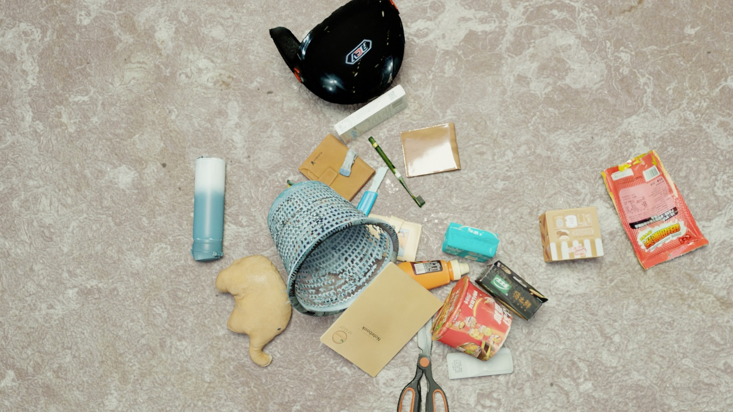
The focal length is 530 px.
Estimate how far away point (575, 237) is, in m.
0.968
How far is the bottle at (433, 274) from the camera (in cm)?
104.1
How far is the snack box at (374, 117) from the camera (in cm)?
108.6
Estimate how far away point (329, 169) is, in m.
1.093
